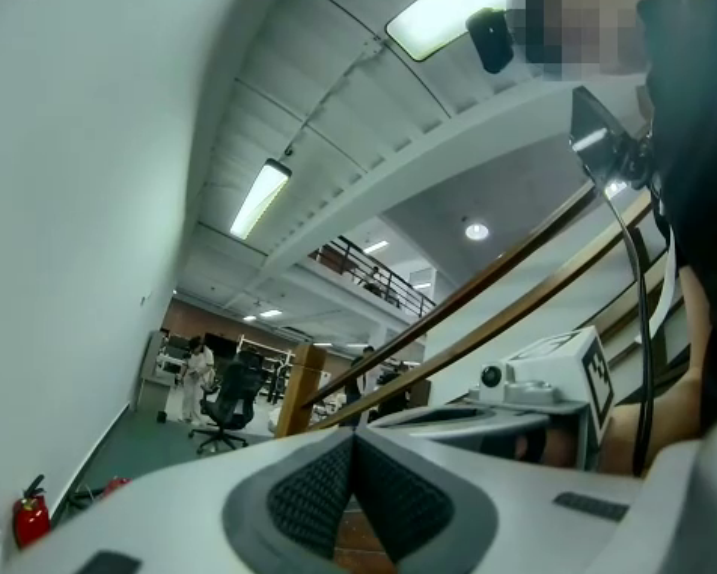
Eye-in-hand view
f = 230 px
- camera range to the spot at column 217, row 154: 1.7 meters
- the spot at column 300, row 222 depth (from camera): 2.4 meters
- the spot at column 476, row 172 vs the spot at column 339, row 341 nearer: the spot at column 476, row 172
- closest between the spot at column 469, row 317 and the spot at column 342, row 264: the spot at column 469, row 317
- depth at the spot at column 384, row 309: 4.4 meters
